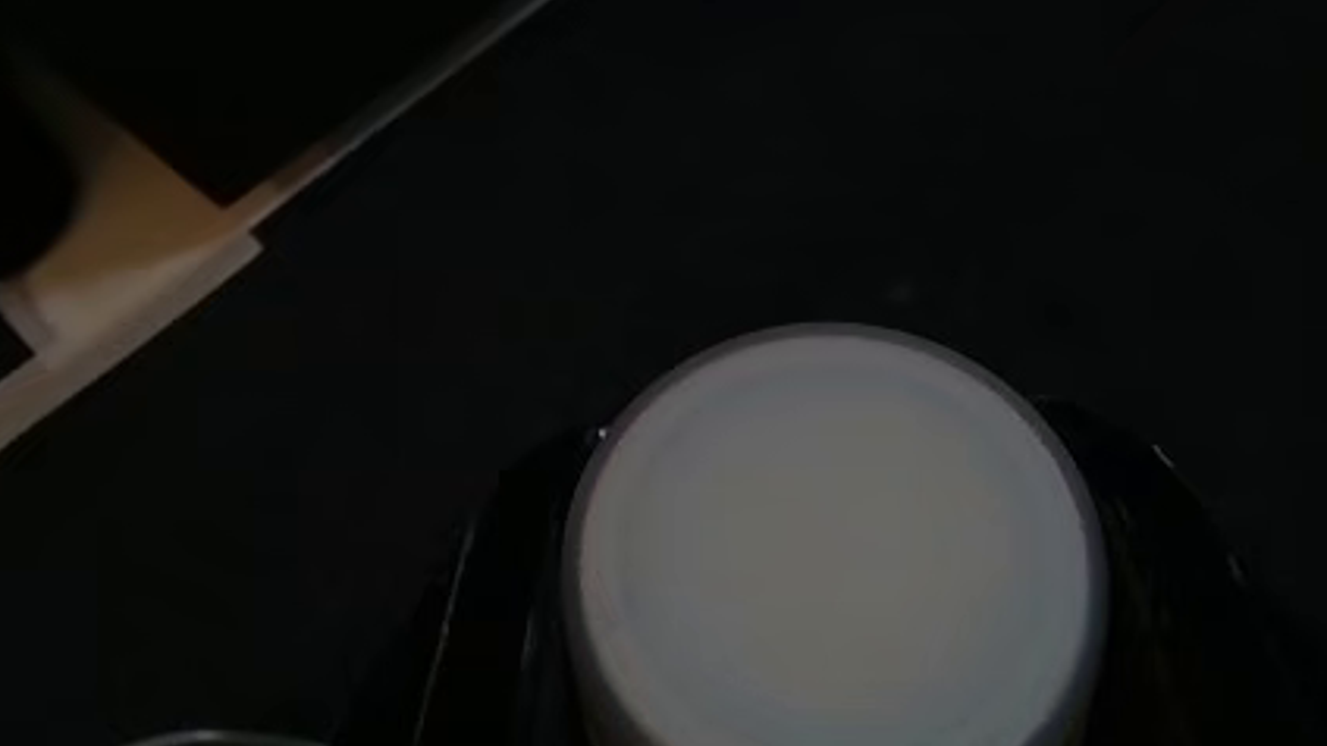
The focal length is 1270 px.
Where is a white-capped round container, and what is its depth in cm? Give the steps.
Pixel: (836, 556)
Endpoints: (572, 648), (1099, 648)
Size in pixels = 1099 - 572 = 527 px
Physical size ≈ 3.0 cm
Distance = focal length × physical size / size in pixels = 1270 × 3.0 / 527 = 7.2 cm
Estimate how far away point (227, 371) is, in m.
0.678
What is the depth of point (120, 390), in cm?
67.4
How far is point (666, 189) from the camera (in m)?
0.711
